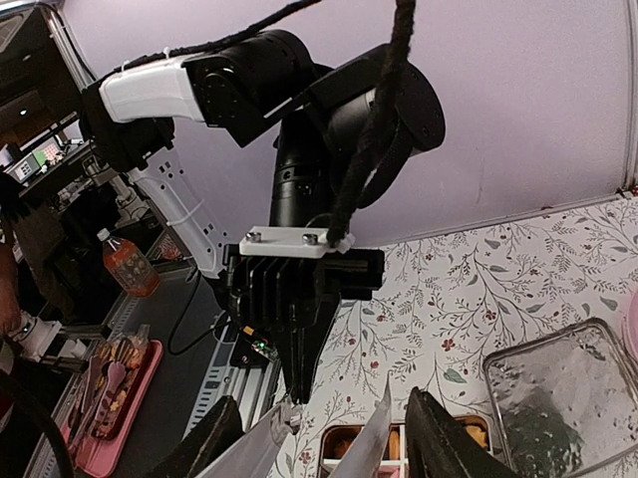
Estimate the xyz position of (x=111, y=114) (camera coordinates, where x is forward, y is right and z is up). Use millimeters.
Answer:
(317, -235, 139)

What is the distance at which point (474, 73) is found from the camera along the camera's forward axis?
18.39 inches

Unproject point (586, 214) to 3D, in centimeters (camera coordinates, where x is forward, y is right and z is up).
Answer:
(48.1, 48.0, 4.0)

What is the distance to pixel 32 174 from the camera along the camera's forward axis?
2532 mm

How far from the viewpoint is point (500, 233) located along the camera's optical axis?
1.762 ft

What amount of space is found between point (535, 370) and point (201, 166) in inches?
27.07

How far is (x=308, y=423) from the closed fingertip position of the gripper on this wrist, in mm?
365

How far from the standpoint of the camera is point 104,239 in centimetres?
71.2

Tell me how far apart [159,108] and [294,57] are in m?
0.14

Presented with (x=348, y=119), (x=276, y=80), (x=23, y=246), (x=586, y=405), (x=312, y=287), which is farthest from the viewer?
(x=23, y=246)

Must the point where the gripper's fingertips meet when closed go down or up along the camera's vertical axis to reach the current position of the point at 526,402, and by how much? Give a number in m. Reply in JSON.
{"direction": "down", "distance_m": 0.140}

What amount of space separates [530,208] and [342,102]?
58.3 cm

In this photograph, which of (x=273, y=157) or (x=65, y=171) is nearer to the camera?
(x=273, y=157)

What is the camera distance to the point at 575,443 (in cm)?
24.6

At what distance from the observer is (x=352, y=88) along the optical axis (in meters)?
0.18

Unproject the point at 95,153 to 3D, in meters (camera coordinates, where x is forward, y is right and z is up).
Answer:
(0.750, -0.597, 0.221)

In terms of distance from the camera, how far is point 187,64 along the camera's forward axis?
8.38 inches

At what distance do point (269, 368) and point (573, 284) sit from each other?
48.0 cm

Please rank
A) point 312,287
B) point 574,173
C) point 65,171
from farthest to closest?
point 65,171 > point 574,173 > point 312,287

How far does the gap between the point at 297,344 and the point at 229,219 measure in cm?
59.6

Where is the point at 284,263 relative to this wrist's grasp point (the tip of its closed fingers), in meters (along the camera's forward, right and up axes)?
(0.039, -0.015, 0.042)

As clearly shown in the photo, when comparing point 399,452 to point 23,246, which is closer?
point 399,452

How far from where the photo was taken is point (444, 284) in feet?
1.66

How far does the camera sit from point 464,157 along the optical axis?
0.57 meters

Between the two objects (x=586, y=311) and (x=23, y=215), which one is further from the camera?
(x=23, y=215)

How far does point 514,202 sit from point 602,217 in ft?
0.61

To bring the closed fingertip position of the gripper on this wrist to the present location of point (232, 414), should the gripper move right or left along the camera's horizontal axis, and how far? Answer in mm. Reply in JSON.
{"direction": "left", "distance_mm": 27}
